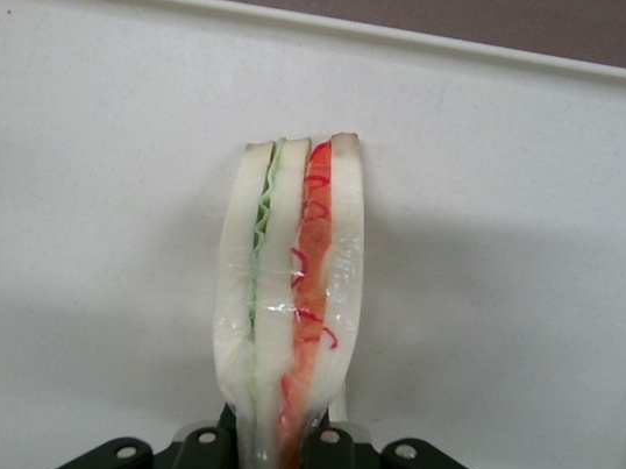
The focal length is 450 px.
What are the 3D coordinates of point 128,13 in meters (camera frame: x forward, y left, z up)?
(0.184, 0.074, 0.088)

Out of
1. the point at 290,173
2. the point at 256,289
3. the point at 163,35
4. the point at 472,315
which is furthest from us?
the point at 472,315

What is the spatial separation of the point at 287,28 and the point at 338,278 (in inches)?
4.33

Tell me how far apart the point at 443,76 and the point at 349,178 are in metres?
0.070

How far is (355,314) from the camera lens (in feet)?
0.430

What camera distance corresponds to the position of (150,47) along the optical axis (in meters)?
0.187

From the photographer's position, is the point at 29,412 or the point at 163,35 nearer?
the point at 163,35

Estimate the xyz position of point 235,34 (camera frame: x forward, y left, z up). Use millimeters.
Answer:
(185, 31, 80)

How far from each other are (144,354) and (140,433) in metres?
0.045

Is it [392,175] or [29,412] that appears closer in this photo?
[392,175]

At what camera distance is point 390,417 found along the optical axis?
0.219 m

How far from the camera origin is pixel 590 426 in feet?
0.716

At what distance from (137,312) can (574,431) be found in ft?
0.728

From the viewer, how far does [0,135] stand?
0.638ft

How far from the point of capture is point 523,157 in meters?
0.193

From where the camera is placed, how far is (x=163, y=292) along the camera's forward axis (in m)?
0.208

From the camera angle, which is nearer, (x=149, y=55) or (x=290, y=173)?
(x=290, y=173)

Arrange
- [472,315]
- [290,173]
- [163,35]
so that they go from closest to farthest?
[290,173] < [163,35] < [472,315]

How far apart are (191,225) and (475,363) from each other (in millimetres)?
148

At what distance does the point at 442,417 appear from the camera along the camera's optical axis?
0.717 feet

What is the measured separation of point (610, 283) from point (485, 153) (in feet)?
0.279

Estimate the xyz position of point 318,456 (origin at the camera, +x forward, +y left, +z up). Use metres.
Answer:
(0.106, -0.001, -0.054)

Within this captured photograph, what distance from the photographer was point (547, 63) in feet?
0.609
